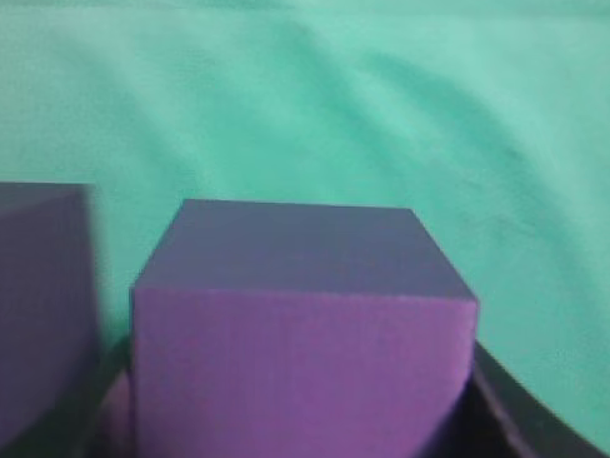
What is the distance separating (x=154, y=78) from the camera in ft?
0.809

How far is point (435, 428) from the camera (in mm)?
97

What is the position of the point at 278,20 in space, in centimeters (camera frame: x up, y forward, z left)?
(8.2, 23.8, 1.1)

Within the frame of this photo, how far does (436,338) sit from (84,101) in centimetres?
20.0

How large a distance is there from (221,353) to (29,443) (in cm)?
3.1

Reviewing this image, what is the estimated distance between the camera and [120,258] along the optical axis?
265mm

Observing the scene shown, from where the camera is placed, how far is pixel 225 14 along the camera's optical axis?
0.783ft

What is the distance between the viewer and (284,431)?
0.106 metres

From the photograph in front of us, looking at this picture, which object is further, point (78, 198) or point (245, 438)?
point (78, 198)

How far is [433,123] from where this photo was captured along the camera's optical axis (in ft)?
0.797

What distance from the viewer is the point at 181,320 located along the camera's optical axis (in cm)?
9.9

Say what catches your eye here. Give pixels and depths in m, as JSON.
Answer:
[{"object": "cube block", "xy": [301, 367], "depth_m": 0.102}]

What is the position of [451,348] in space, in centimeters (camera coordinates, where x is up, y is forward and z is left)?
(-1.9, 10.1, -2.4)

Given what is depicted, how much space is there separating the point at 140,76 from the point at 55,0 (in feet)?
0.145

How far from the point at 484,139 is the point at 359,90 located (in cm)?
5.3

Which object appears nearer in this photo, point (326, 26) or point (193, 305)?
point (193, 305)

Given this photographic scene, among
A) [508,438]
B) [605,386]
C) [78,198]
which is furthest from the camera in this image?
[605,386]

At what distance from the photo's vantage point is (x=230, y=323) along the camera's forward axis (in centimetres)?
10.0
